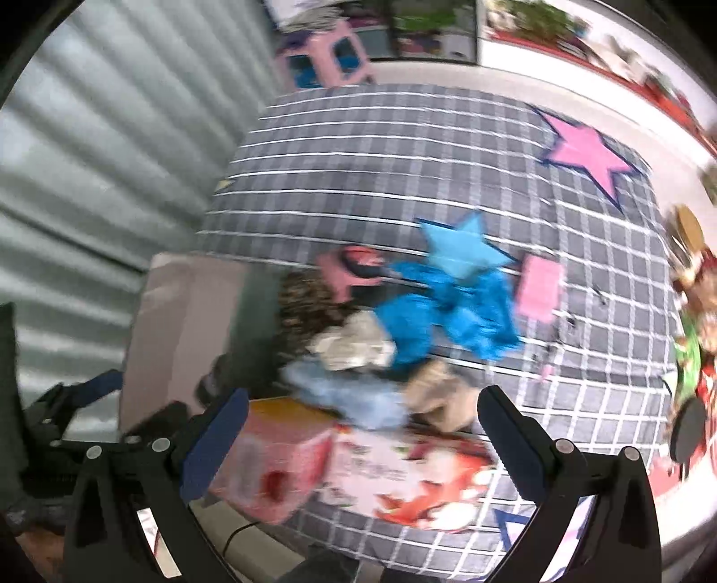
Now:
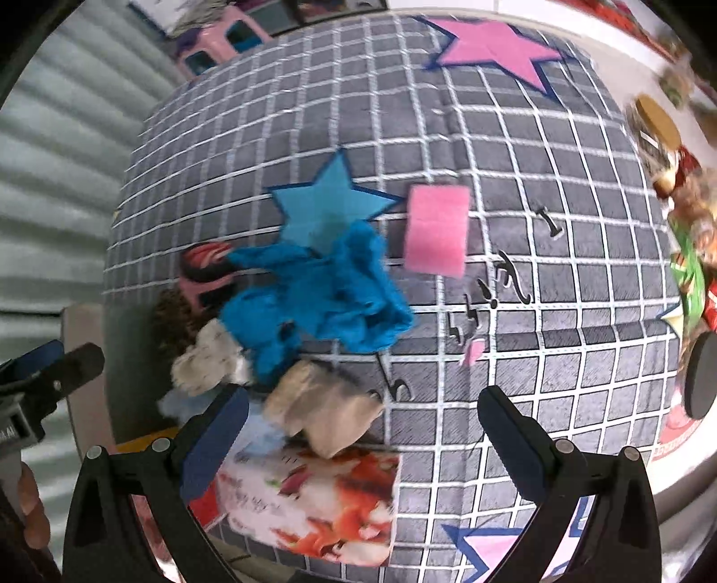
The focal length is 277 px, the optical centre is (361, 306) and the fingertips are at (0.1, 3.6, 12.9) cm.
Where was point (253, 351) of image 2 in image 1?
[399, 344]
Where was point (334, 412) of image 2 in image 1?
[462, 398]
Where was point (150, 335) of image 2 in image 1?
[272, 307]
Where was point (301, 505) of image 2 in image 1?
[423, 468]
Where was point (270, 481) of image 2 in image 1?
[399, 448]
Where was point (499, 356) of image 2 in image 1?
[558, 379]
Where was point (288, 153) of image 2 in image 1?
[435, 197]
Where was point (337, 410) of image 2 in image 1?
[464, 397]
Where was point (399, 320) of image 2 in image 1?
[511, 342]
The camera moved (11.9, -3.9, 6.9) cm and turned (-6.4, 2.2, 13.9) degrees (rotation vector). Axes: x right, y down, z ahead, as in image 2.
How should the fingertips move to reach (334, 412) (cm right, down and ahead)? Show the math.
In image 1: (462, 398)
Lens distortion: too large to triangulate
Estimated depth ≈ 17.6 cm
Right of the camera ≈ -1.8 cm
Down from the camera ≈ 7.1 cm
From the fingertips = (right, down, depth) - fingertips = (-1.8, 7.1, 17.6) - (0.1, 3.6, 12.9) = (-1.9, 3.5, 4.7) cm
Between the fingers? no
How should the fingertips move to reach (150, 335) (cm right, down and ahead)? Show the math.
In image 1: (272, 307)
Lens distortion: too large to triangulate
Estimated depth ≈ 24.0 cm
Right of the camera ≈ -23.2 cm
Down from the camera ≈ 3.2 cm
From the fingertips = (right, down, depth) - fingertips = (-23.2, 3.2, 24.0) - (0.1, 3.6, 12.9) = (-23.3, -0.4, 11.1) cm
Between the fingers? no
